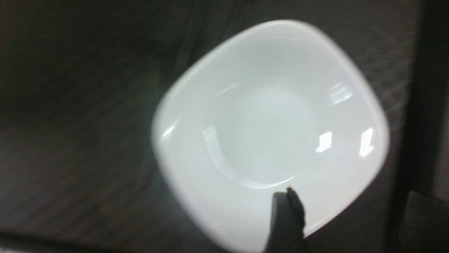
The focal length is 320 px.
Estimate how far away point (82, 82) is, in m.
0.253
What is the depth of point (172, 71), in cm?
24.9
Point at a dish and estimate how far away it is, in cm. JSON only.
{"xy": [270, 133], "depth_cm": 23.4}
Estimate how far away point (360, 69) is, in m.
0.241
